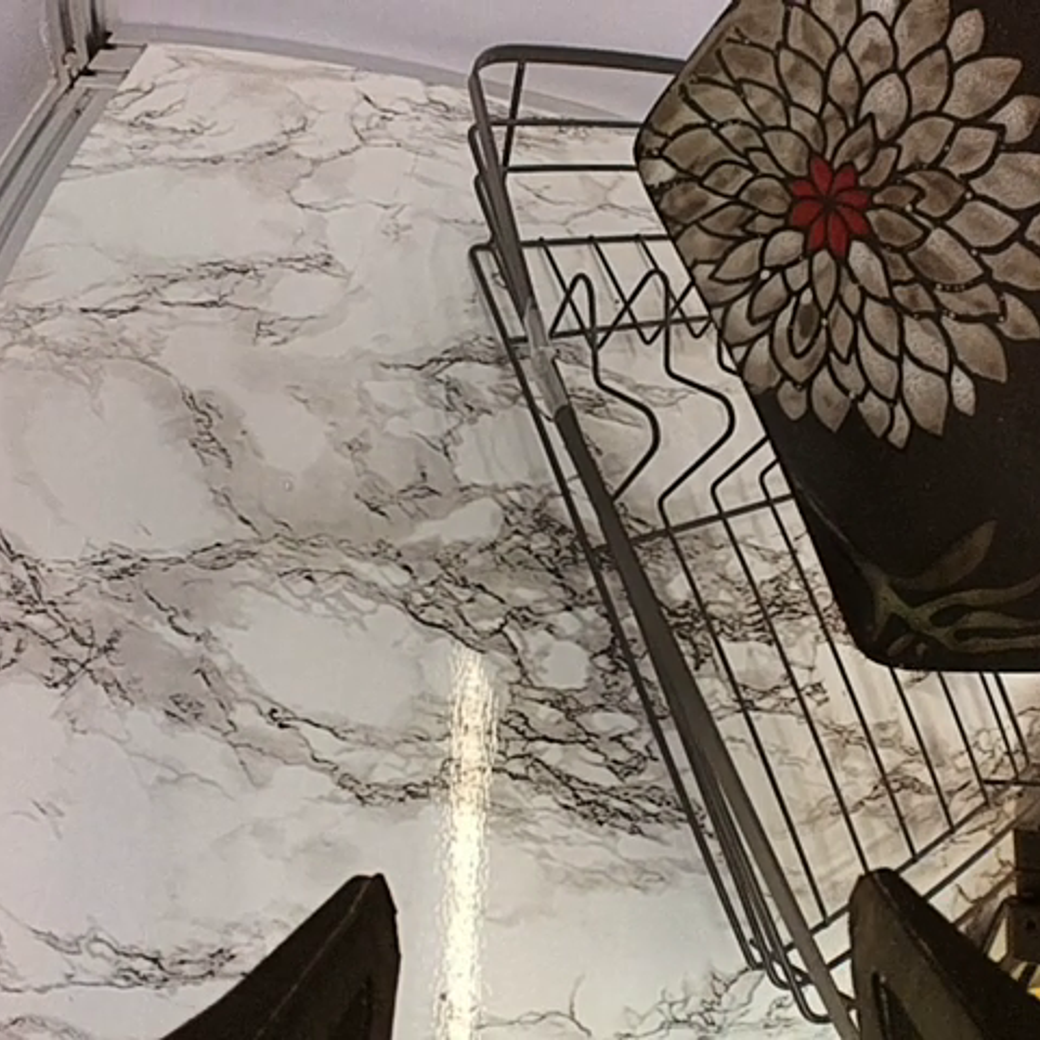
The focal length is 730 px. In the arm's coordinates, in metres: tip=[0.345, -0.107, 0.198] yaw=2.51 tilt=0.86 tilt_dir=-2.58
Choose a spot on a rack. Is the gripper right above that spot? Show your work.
Rack: at (822, 763)
Spot straight below the gripper: (431, 840)
Gap right in the image: about 0.184 m
Gap up in the image: about 0.029 m
Image right, in the arm's axes = (cos(yaw), sin(yaw)) = (cos(2.51), sin(2.51)) = (-0.807, 0.590)
Image up, in the arm's axes = (-sin(yaw), cos(yaw)) = (-0.590, -0.807)
Move = gap right * image right + gap up * image up = 0.184 * (-0.807, 0.590) + 0.029 * (-0.590, -0.807) = (-0.166, 0.085) m
Target = tip + move = (0.345, -0.107) + (-0.166, 0.085) = (0.179, -0.022) m
Distance to move = sqrt((-0.166)^2 + 0.085^2) = 0.186 m
Lined up (within 0.02 m)? 0.186 >= 0.02, so no
